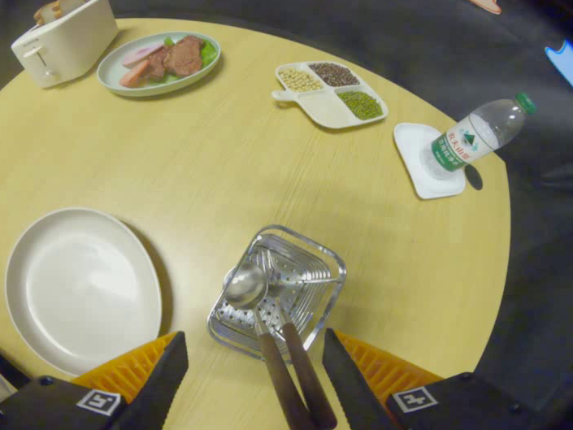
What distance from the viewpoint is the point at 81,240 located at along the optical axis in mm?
233

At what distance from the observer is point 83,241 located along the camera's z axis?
233mm

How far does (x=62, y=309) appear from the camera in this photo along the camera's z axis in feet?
0.665

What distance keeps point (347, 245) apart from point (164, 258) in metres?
0.205

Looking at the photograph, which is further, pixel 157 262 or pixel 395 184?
pixel 395 184

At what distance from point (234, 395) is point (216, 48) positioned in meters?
0.557

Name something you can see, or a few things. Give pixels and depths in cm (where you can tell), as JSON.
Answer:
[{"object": "white plate", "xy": [84, 288], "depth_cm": 21.9}, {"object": "yellow table", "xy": [222, 158], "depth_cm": 30.8}, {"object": "wire cutlery holder", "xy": [323, 256]}, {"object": "fork", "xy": [303, 362]}, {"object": "spoon", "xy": [254, 313]}]

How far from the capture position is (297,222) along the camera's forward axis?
0.300 metres

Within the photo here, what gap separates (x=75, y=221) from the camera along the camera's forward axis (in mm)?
228

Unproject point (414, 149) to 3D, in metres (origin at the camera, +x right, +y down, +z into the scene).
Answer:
(0.199, -0.118, 0.366)

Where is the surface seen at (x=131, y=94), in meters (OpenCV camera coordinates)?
(-0.214, -0.205, 0.298)

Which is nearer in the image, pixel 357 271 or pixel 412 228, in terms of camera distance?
pixel 357 271

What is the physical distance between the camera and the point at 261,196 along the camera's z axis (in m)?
0.301

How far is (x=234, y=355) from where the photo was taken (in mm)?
240

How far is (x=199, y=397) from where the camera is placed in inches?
8.43

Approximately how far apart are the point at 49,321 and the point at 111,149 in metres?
0.264

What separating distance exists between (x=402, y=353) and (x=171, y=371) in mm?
295

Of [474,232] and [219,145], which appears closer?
[219,145]
